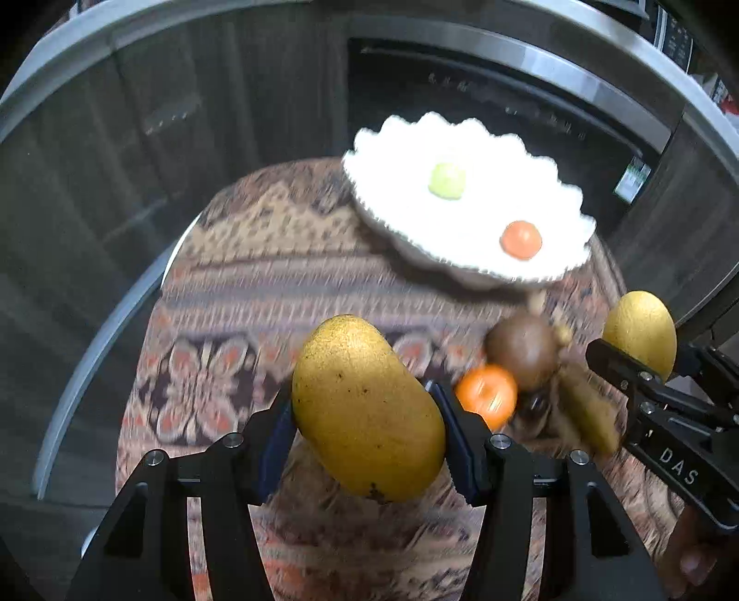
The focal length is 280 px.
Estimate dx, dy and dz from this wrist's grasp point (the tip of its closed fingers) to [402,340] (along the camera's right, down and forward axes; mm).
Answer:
(31, -13, 104)

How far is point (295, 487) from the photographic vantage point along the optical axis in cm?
17.1

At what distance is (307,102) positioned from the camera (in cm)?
43.8

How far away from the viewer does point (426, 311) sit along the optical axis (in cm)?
24.8

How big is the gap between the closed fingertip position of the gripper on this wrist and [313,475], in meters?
0.099

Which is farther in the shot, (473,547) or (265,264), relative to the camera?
(265,264)

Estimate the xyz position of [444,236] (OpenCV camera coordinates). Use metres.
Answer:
(0.083, -0.082, 0.287)

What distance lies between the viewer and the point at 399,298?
0.835ft

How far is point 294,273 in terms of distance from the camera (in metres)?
0.265

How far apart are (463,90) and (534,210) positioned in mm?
255

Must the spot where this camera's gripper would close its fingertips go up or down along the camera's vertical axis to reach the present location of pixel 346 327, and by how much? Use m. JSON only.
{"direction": "up", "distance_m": 0.030}

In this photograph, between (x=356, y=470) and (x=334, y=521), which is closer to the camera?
(x=356, y=470)

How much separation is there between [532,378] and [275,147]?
20.76 inches

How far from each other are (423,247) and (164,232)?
14.67 inches

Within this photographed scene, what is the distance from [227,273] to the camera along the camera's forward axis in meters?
0.263

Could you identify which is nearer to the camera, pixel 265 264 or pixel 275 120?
pixel 265 264

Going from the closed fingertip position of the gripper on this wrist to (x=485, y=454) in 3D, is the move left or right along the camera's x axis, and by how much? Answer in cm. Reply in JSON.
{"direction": "right", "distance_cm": 3.5}

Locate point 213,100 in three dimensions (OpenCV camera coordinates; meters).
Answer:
(-0.217, -0.305, 0.276)

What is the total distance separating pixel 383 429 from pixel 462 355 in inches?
6.45

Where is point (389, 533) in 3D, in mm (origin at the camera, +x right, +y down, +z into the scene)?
(17, 153, 156)

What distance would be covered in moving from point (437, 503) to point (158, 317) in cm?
30.3

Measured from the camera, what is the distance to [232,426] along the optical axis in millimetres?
190

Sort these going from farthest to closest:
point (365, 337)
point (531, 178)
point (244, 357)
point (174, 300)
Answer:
point (531, 178)
point (174, 300)
point (244, 357)
point (365, 337)

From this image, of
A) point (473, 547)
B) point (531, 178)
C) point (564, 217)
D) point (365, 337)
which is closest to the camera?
point (365, 337)

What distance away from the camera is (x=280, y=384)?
21.0 cm

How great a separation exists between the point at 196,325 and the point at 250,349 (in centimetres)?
6.5

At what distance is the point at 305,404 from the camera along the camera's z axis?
0.094 m
